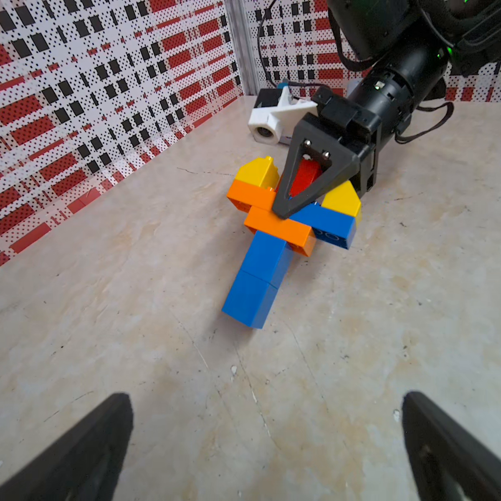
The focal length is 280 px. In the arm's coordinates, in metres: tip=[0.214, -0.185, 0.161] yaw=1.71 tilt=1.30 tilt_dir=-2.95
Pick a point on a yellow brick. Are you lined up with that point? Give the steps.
Yellow brick: at (341, 199)
Where the gripper would land, going straight down: (306, 493)
Gap right in the picture ≈ 0.060 m
Gap up in the picture ≈ 0.169 m
Picture right, in the arm's axes = (cos(yaw), sin(yaw)) = (cos(1.71), sin(1.71)) = (-0.139, 0.990)
Picture up, in the arm's axes = (-sin(yaw), cos(yaw)) = (-0.990, -0.139)
Move = gap right * picture right + gap up * picture up = 0.060 * (-0.139, 0.990) + 0.169 * (-0.990, -0.139) = (-0.176, 0.036) m
Goal = tip + move = (0.214, -0.185) + (-0.176, 0.036) = (0.038, -0.149) m
Distance to move = sqrt((-0.176)^2 + 0.036^2) = 0.180 m
Lined up (within 0.02 m)? 0.180 >= 0.02, so no
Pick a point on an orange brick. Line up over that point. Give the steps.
Orange brick: at (246, 195)
Where the gripper would land, going straight down: (306, 493)
Gap right in the picture ≈ -0.025 m
Gap up in the picture ≈ 0.198 m
Picture right, in the arm's axes = (cos(yaw), sin(yaw)) = (cos(1.71), sin(1.71)) = (-0.139, 0.990)
Picture up, in the arm's axes = (-sin(yaw), cos(yaw)) = (-0.990, -0.139)
Move = gap right * picture right + gap up * picture up = -0.025 * (-0.139, 0.990) + 0.198 * (-0.990, -0.139) = (-0.193, -0.052) m
Goal = tip + move = (0.214, -0.185) + (-0.193, -0.052) = (0.021, -0.237) m
Distance to move = sqrt((-0.193)^2 + (-0.052)^2) = 0.200 m
Already lined up (within 0.02 m)? 0.200 >= 0.02, so no
